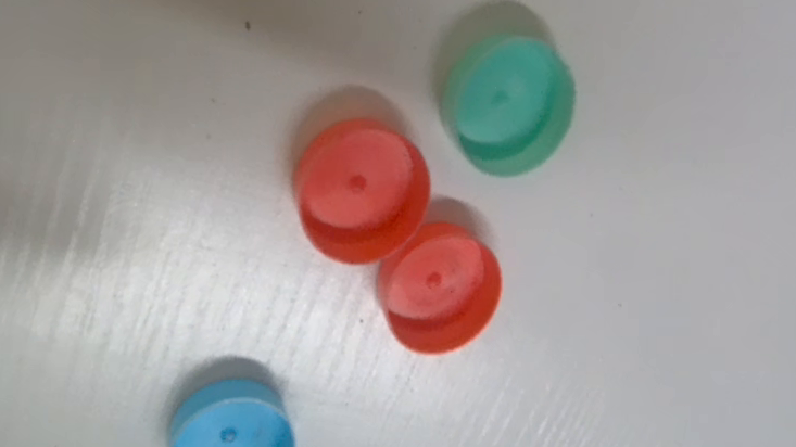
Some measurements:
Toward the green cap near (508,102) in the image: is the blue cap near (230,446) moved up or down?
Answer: up
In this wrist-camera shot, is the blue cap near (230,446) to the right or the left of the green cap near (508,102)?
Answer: left
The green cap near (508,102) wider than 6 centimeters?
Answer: no
